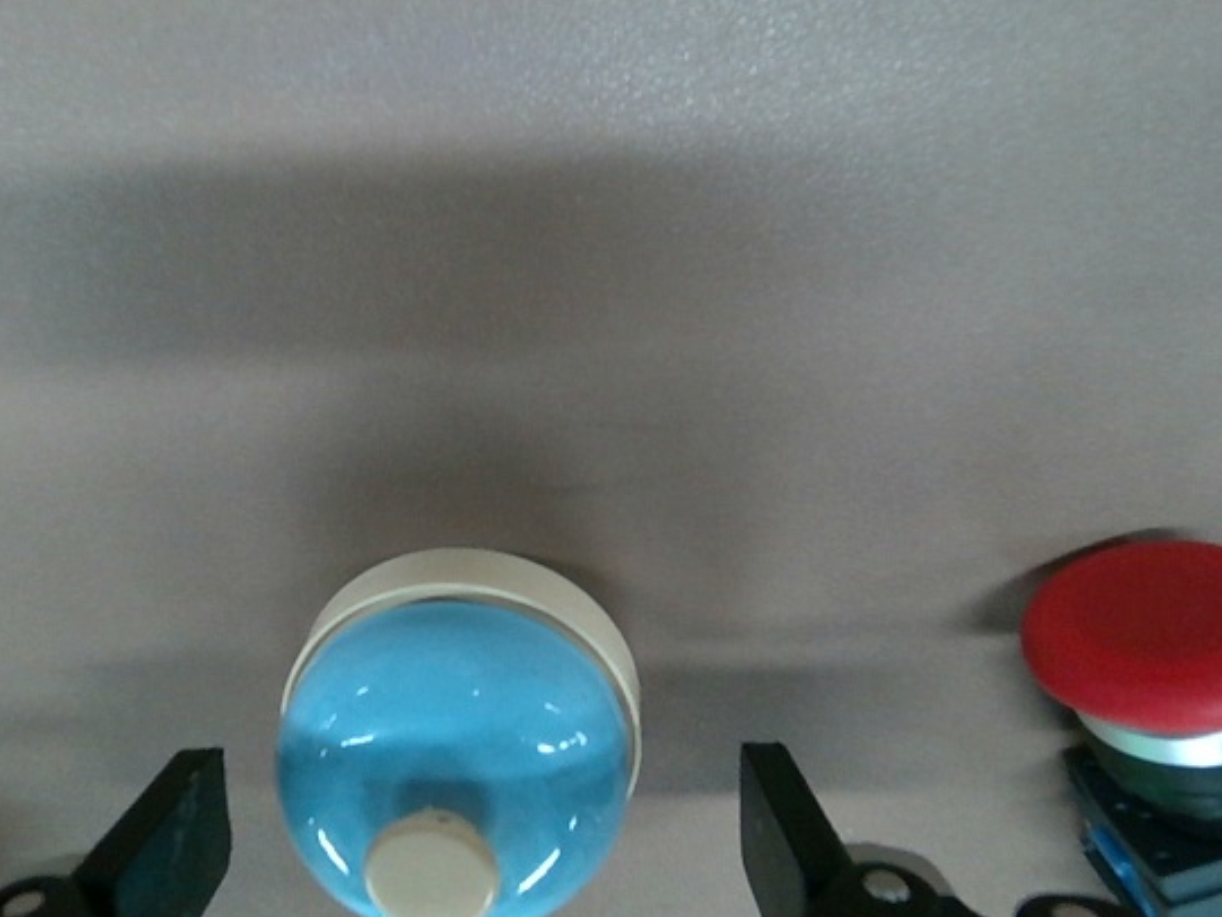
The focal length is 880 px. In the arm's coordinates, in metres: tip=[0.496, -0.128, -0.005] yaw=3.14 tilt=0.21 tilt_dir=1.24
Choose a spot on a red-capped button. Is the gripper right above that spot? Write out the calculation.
Red-capped button: at (1139, 633)
Going straight down, the gripper lands at: (482, 762)
Error right in the image ≈ 0.103 m
Error up in the image ≈ 0.038 m
Image right, in the arm's axes = (cos(yaw), sin(yaw)) = (cos(3.14), sin(3.14)) = (-1.000, 0.002)
Image up, in the arm's axes = (-sin(yaw), cos(yaw)) = (-0.002, -1.000)
Move = error right × image right + error up × image up = 0.103 × (-1.000, 0.002) + 0.038 × (-0.002, -1.000) = (-0.103, -0.038) m
Goal = tip + move = (0.496, -0.128) + (-0.103, -0.038) = (0.393, -0.166) m
Distance to move = √((-0.103)² + (-0.038)²) = 0.110 m
Lined up (within 0.02 m)? 0.110 ≥ 0.02, so no
